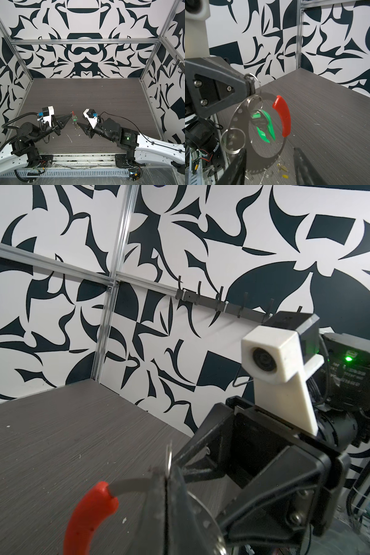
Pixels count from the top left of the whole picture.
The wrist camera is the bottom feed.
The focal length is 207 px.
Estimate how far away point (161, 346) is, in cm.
84.1
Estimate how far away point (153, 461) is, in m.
0.59
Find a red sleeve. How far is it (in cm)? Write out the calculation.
Position in the image: (85, 515)
Edges: (73, 511), (98, 527)
Apparent size = sqrt((98 - 73)**2 + (527 - 511)**2) = 30 px
Actual size ~ 1.6 cm
Depth = focal length * actual size / apparent size = 207 * 1.6 / 30 = 11.0 cm
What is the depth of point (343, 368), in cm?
18.2
